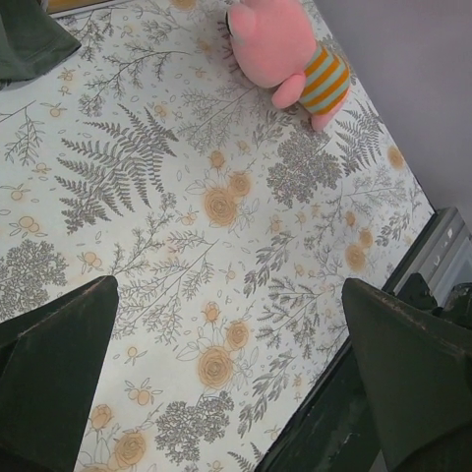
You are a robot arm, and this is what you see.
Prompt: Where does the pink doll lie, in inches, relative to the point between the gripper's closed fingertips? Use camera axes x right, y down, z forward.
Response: (2.0, -9.2, 11.3)

